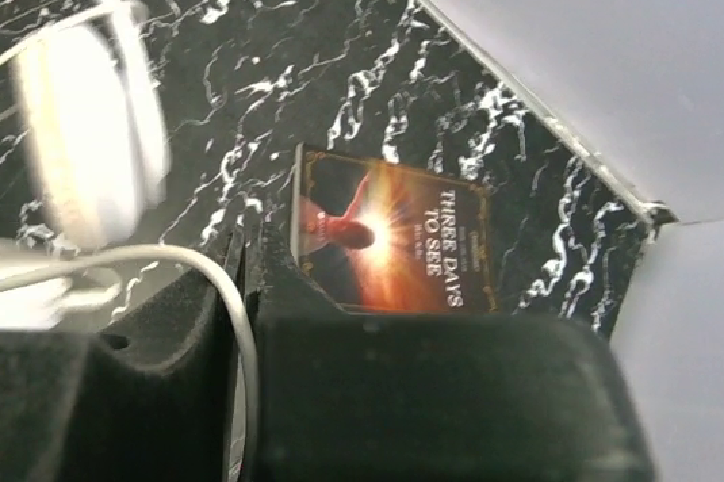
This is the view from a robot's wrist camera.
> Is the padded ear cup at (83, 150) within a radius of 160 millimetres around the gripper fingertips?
yes
